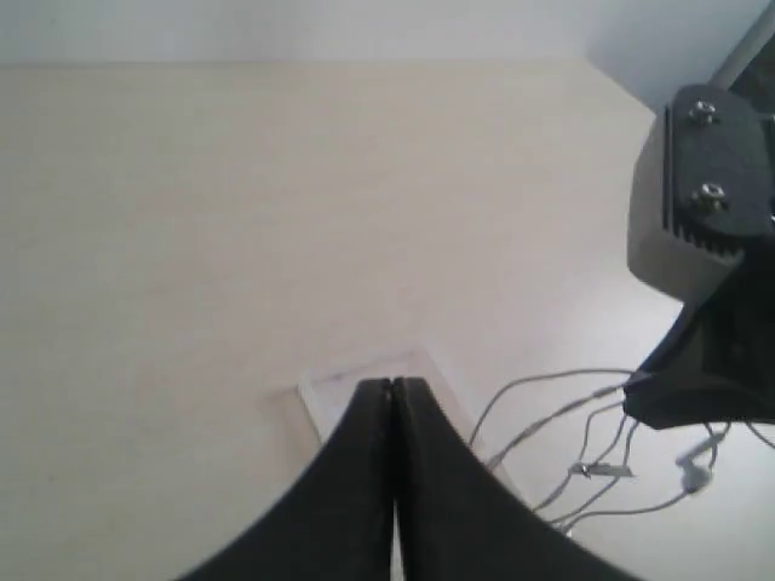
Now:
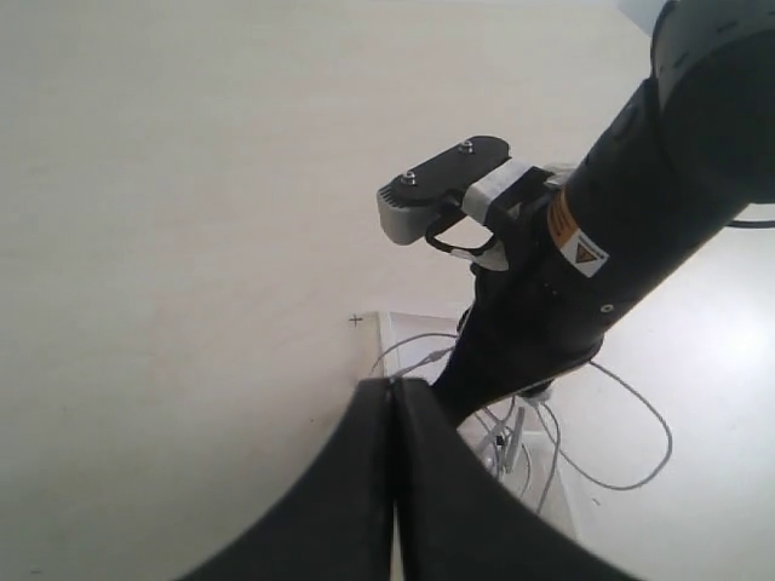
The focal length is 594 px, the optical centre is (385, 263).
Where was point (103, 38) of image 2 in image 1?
[91, 107]
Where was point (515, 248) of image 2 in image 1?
moved
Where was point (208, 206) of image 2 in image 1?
[194, 270]
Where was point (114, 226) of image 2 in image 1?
[101, 296]
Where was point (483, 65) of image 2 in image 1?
[460, 118]
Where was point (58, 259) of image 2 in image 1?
[47, 331]
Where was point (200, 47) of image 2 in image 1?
[185, 113]
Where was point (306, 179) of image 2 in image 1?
[290, 239]
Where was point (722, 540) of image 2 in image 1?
out of view
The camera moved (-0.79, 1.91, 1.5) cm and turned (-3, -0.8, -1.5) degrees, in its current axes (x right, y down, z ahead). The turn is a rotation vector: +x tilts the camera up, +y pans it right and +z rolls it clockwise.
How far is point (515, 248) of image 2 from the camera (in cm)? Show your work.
Same point in image 1: it moved, so can't triangulate
Depth by eye ≈ 25.3 cm
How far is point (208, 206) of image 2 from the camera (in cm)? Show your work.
Same point in image 1: (194, 270)
Lens distortion: small
Without the rotation = (194, 270) rotated by (3, 0.8, 1.5) degrees = (203, 234)
Parallax in y = 234 - 206 = 28 px
Pixels from centre = 234 - 263 = -29 px
Depth = (focal length · move down - pixels from centre · move ahead) / parallax = (594 · 1.91 - (-29) · 1.5) / 28 = (1134.54 - (-43.5)) / 28 = 1178.04 / 28 = 42.1 cm
